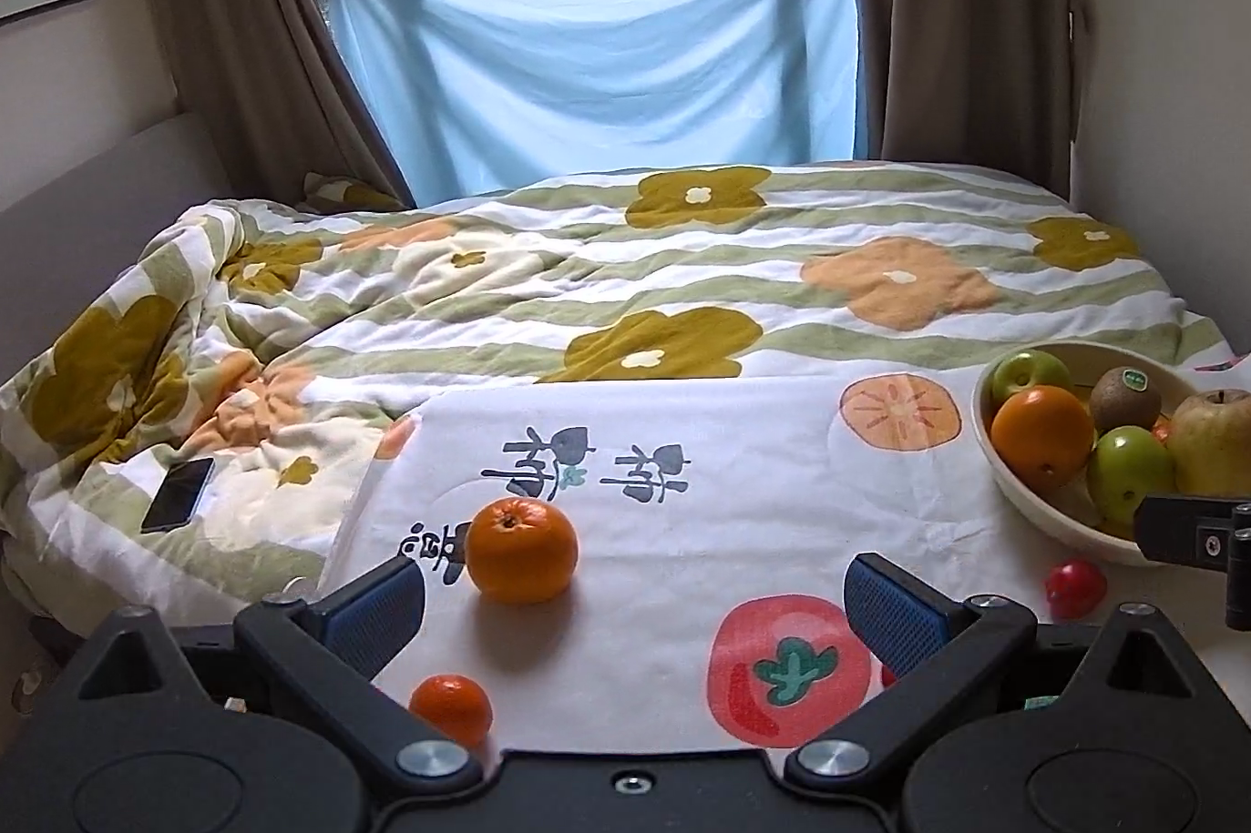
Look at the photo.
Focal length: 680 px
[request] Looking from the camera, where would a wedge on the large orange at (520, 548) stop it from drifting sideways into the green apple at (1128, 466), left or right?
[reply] right
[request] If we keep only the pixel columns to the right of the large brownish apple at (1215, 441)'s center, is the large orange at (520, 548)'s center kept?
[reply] no
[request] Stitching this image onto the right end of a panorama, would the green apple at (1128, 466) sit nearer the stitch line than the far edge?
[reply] no
